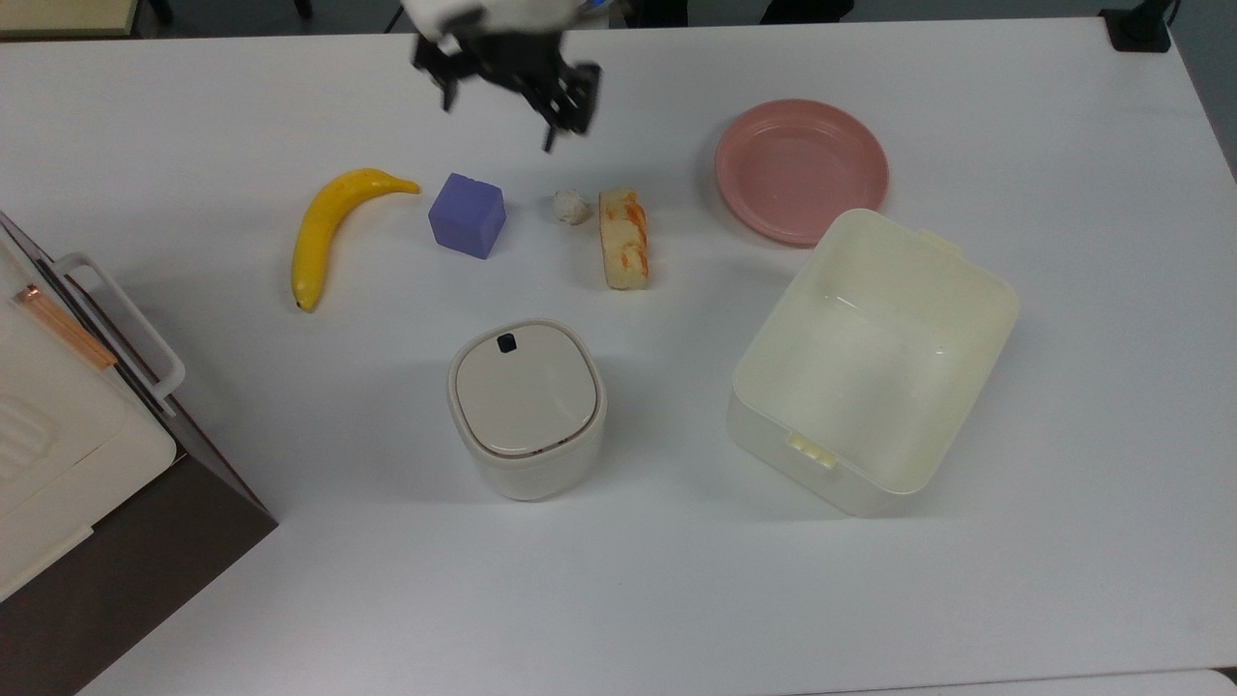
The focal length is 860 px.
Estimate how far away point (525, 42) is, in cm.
60.1
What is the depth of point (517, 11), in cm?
56.3
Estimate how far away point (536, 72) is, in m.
0.657
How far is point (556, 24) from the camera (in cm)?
60.5
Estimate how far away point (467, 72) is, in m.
0.673
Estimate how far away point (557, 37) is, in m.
0.622
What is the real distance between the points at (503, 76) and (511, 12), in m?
0.114
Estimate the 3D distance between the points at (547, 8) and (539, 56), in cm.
5.7
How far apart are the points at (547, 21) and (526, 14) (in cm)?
3.1
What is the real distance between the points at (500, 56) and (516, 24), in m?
0.033
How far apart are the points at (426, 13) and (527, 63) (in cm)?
9.9
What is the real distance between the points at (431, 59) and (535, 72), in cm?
9.6
